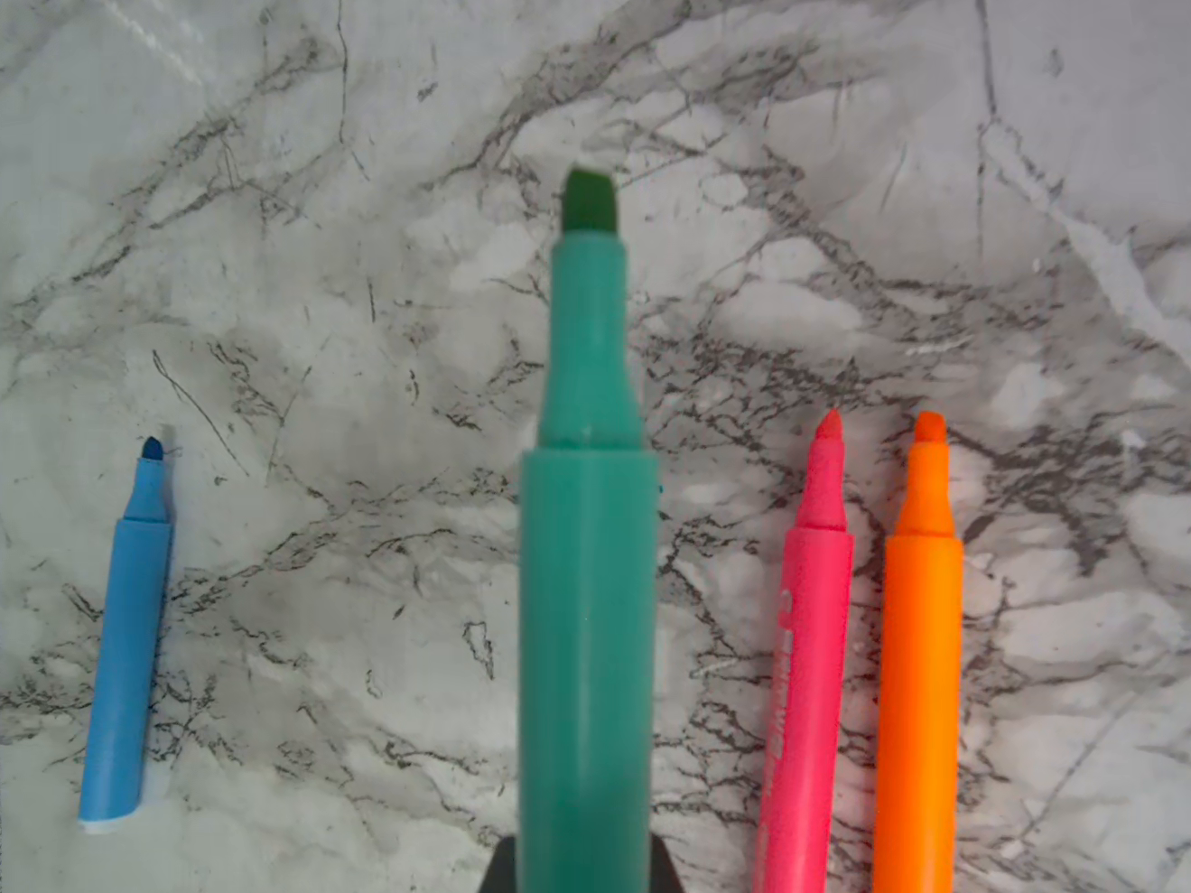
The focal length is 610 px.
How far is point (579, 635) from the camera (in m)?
0.064
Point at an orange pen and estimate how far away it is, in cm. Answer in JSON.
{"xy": [921, 591], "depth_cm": 13.0}
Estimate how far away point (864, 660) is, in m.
0.145
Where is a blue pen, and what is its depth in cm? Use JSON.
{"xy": [144, 527], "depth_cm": 20.1}
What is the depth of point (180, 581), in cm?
20.9
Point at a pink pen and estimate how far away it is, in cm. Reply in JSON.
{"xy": [818, 543], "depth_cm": 13.7}
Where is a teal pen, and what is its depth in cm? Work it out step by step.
Location: (590, 471)
Endpoints: (520, 610), (654, 613)
Size in the image = sqrt((654 - 520)^2 + (613 - 610)^2) = 134 px
Physical size: about 1.5 cm
Distance from the camera = focal length * physical size / size in the image = 610 * 1.5 / 134 = 6.8 cm
